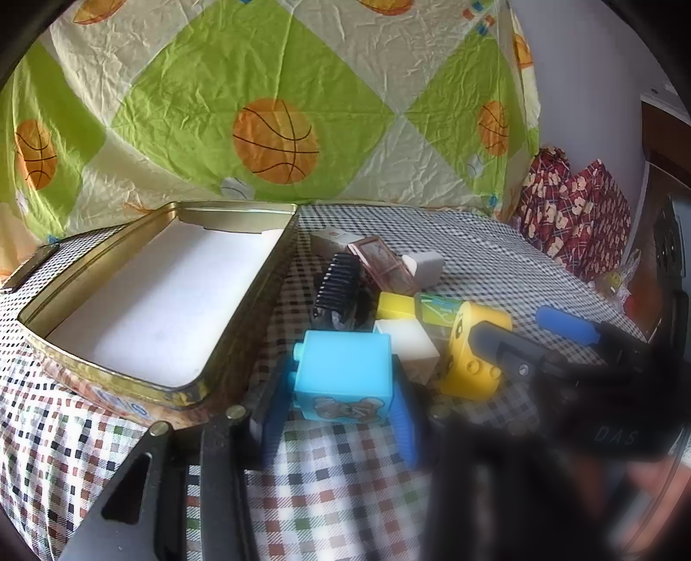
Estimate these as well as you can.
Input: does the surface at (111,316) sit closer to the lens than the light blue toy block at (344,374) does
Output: No
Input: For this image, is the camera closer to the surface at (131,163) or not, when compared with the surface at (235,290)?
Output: No
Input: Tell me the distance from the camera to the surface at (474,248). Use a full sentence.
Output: The surface at (474,248) sits 0.417 m from the camera.
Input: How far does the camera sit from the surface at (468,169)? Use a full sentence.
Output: The distance from the camera to the surface at (468,169) comes out to 0.543 m.
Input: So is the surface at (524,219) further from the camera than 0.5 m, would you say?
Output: Yes
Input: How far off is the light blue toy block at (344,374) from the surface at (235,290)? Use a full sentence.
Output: distance from the surface at (235,290) to the light blue toy block at (344,374) is roughly 0.162 m
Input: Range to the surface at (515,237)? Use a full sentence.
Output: The surface at (515,237) is at a depth of 0.537 m.
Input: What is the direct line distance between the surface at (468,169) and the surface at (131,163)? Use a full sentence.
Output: From the surface at (468,169) to the surface at (131,163) it is 0.730 m.
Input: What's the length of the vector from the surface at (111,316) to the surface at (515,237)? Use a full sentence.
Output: The surface at (111,316) and the surface at (515,237) sit about 0.755 m from each other.
